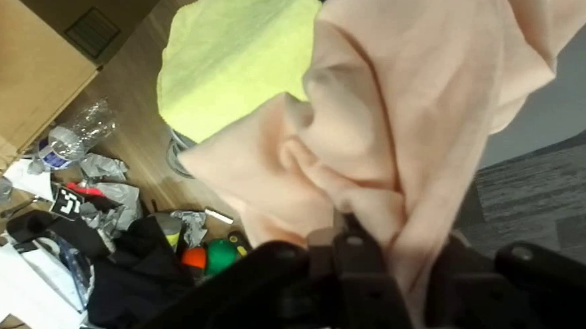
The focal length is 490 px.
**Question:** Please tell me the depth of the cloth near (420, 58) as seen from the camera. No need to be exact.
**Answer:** Close to 15 cm.

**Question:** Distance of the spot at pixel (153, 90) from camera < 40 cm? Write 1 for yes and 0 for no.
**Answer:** 0

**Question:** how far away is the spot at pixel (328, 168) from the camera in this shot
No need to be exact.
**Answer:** Roughly 15 cm.

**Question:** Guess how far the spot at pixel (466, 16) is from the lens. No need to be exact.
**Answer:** About 14 cm from the camera.

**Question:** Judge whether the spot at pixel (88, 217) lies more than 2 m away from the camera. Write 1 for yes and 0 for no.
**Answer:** 0

